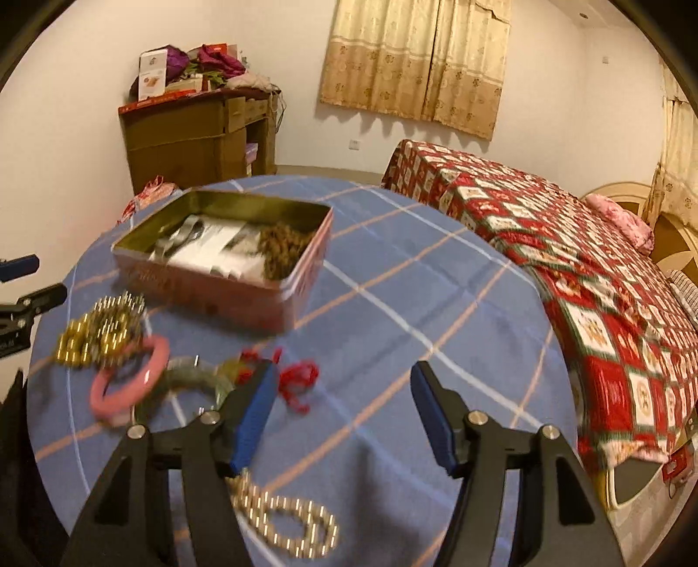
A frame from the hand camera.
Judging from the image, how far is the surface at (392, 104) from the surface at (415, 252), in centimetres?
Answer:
about 206.7 cm
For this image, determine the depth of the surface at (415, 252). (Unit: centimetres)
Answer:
about 31.3 cm
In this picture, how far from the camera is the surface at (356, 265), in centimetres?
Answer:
about 28.3 cm
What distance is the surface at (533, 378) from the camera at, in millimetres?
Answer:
about 180 mm
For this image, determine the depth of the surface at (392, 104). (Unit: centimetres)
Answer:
about 170.6 cm
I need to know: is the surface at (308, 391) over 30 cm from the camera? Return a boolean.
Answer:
false
